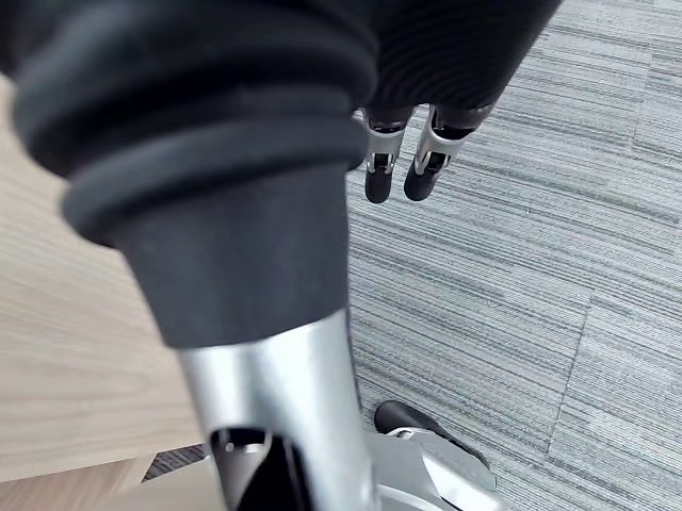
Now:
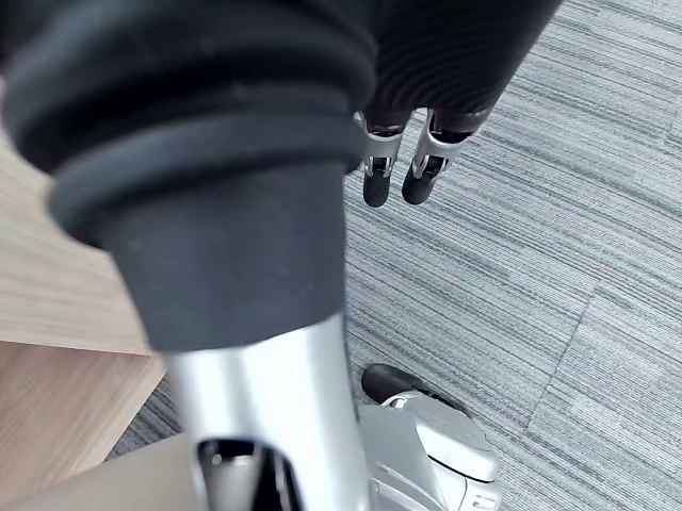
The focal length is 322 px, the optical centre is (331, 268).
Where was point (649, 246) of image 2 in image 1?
[635, 250]
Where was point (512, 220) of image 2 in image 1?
[497, 241]
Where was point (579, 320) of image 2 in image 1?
[580, 333]
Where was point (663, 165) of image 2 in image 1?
[634, 170]
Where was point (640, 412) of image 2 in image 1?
[659, 420]
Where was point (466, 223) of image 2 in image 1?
[453, 248]
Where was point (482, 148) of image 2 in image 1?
[457, 175]
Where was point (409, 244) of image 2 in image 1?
[400, 275]
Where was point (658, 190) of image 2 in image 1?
[633, 194]
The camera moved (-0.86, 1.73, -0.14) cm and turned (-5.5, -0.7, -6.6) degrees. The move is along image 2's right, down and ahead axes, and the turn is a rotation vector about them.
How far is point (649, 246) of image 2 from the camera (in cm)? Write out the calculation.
In image 1: (635, 250)
Lens distortion: small
With the camera's turn undone = (635, 250) rotated by (5.5, 0.7, 6.6) degrees = (646, 254)
Parallax in y = 254 - 246 = 8 px, too small to triangulate
Depth ≈ 62.0 cm
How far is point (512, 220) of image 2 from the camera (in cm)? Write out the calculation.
In image 1: (497, 241)
Lens distortion: small
With the camera's turn undone = (497, 241) rotated by (5.5, 0.7, 6.6) degrees = (508, 229)
Parallax in y = 229 - 220 = 9 px, too small to triangulate
Depth ≈ 66.5 cm
